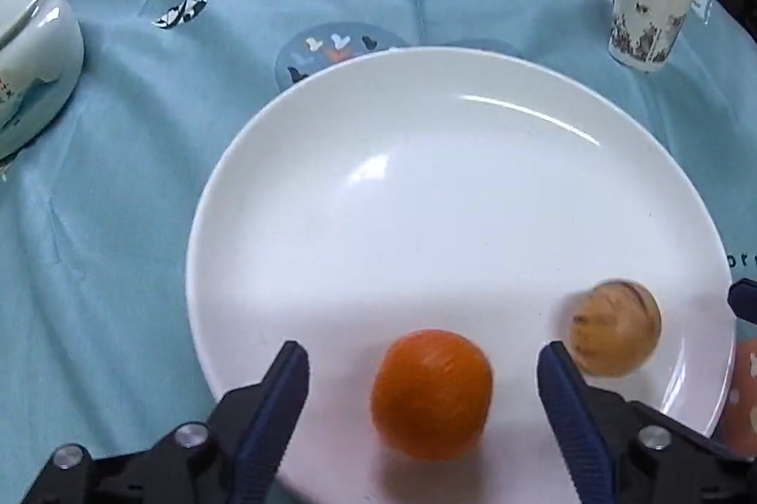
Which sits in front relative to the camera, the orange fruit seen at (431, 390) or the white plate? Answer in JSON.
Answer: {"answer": "orange fruit"}
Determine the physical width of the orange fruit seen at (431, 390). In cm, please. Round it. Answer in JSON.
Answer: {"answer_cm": 4}
